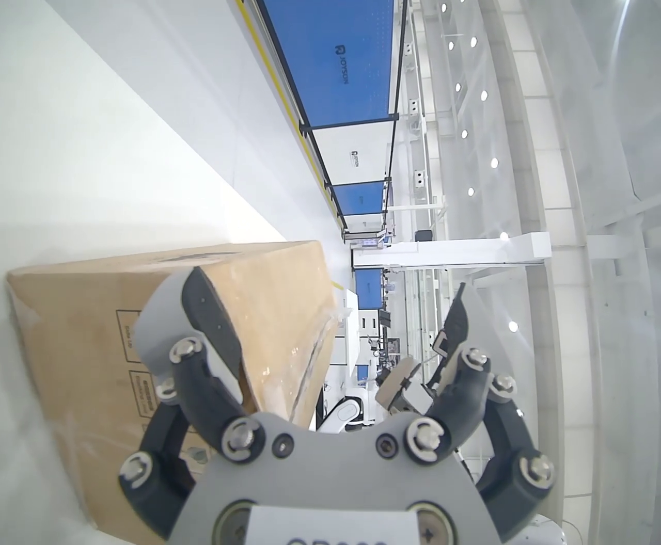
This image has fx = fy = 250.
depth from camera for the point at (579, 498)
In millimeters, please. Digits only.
4441
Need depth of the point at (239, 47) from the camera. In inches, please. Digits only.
60.0
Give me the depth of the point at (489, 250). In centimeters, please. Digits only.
596.9
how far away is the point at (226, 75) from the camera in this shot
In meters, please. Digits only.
1.381
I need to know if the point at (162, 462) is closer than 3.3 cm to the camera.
No.
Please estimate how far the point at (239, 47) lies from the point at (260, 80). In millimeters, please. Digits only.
294
